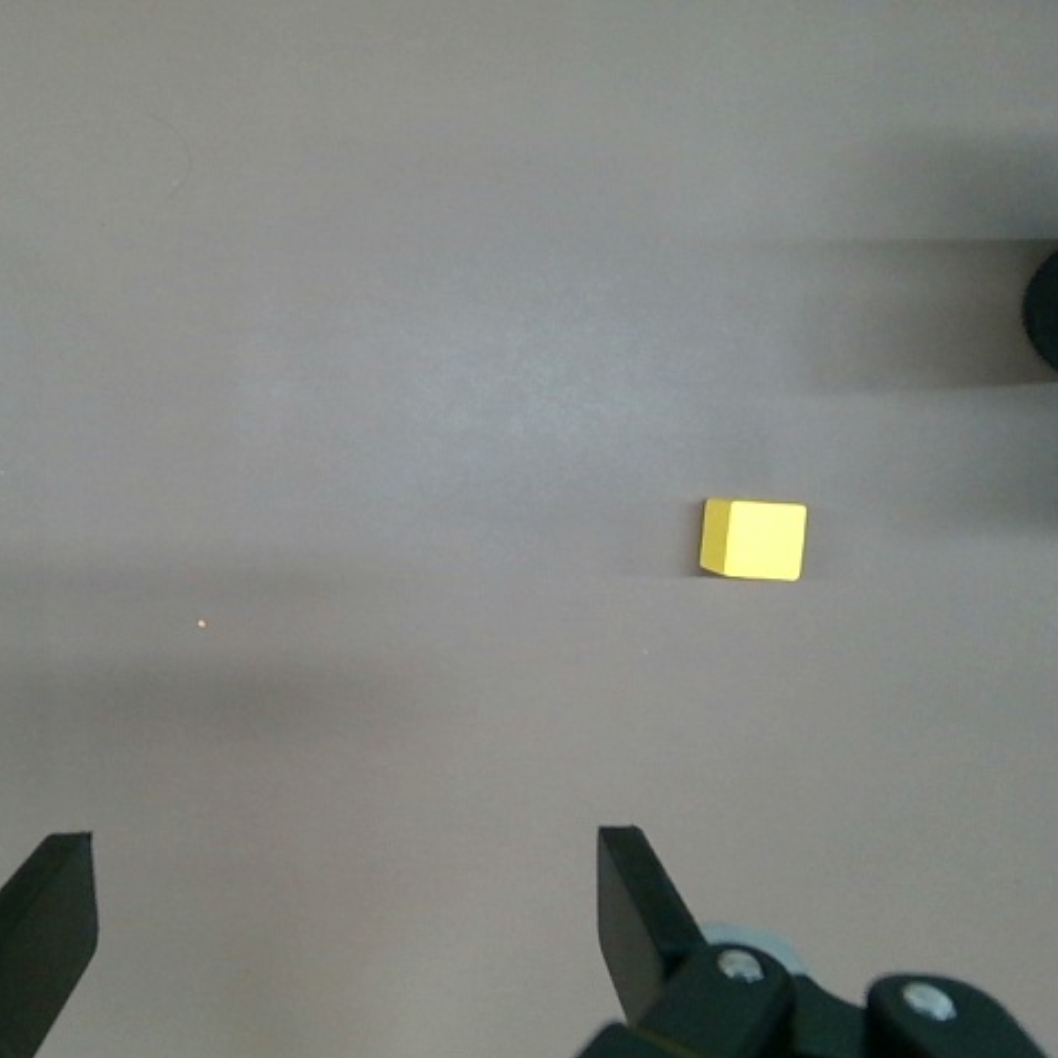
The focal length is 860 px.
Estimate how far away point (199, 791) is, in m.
0.608
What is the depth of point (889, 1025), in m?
0.093
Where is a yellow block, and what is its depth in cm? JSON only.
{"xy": [754, 540], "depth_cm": 55.0}
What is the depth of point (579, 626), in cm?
59.9
